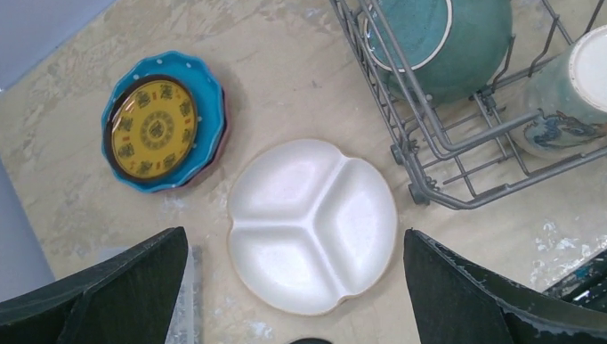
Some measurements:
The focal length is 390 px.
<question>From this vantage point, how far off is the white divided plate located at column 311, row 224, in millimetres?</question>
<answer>463 mm.</answer>
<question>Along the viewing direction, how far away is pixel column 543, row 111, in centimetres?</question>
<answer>34.4 cm.</answer>
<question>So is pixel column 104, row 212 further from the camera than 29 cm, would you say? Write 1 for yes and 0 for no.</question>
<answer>1</answer>
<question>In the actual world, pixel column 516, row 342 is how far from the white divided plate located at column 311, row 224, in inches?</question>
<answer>15.7 in.</answer>
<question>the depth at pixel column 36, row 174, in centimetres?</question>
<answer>61.0 cm.</answer>
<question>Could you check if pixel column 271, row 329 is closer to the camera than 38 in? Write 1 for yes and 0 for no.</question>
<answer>1</answer>
